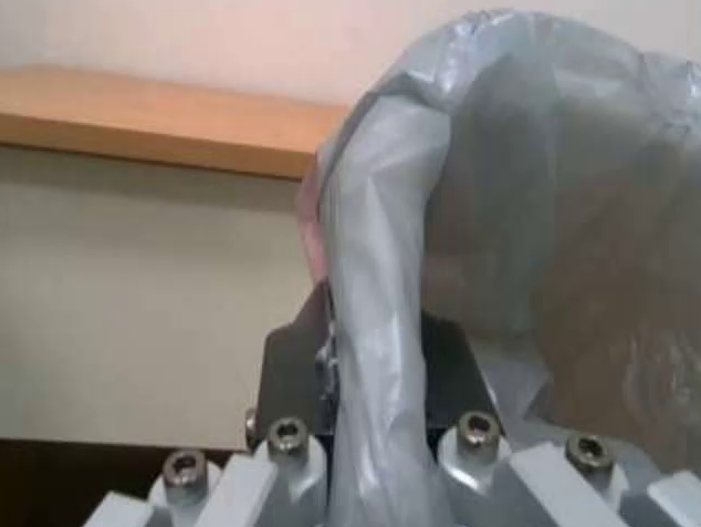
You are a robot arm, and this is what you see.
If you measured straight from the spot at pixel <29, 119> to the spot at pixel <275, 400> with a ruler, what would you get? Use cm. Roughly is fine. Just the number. 25
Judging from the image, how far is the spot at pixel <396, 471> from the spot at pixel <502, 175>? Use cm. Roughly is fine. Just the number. 7
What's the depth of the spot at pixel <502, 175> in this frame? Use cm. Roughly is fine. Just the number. 14
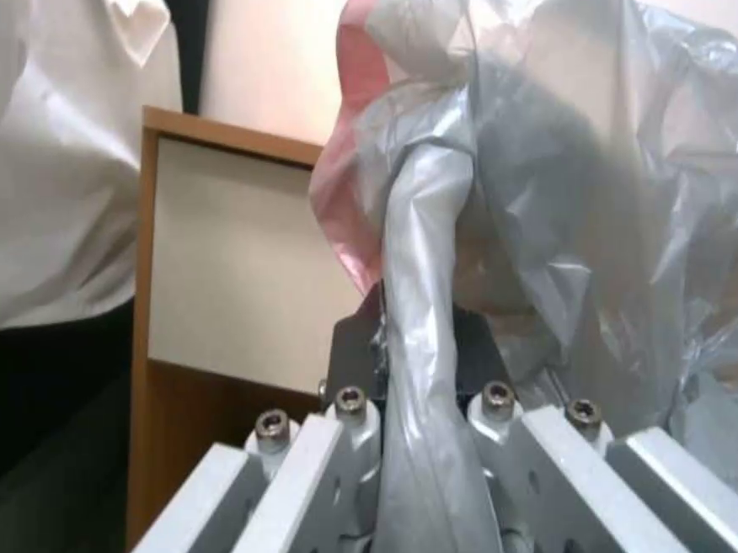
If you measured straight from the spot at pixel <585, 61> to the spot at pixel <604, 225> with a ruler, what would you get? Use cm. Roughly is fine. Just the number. 4
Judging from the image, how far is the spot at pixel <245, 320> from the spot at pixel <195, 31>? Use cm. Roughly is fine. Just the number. 41
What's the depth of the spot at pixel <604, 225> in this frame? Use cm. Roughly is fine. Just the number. 14
